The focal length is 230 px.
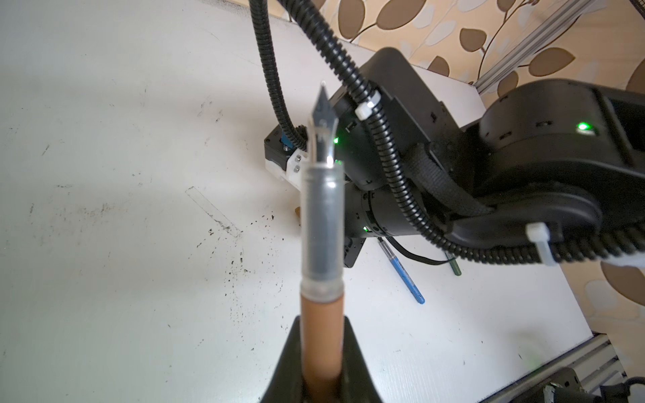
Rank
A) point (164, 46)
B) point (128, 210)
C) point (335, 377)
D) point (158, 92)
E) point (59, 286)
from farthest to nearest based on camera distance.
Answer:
point (164, 46), point (158, 92), point (128, 210), point (59, 286), point (335, 377)

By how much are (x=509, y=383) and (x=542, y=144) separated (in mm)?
462

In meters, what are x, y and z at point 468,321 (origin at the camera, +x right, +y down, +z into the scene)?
(0.251, 0.194, 0.386)

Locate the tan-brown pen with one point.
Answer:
[321, 237]

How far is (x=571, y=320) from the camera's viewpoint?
1.643 feet

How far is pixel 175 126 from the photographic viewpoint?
0.311 meters

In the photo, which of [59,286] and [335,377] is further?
[59,286]

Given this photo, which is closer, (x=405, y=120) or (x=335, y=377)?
(x=335, y=377)

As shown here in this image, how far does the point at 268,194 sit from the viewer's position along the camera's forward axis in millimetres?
328

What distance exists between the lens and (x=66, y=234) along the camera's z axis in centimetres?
22.7

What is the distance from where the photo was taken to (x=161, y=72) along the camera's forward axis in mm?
332

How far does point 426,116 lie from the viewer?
0.431 feet

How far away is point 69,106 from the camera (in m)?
0.269

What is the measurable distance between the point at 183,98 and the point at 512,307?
679 mm

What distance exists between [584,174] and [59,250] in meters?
0.394

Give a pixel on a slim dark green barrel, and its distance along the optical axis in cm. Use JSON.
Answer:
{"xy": [454, 267], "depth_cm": 41.2}

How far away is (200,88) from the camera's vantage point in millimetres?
347

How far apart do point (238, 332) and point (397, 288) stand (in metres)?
0.236

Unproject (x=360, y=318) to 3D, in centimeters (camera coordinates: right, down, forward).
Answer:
(5.4, 15.4, 31.5)
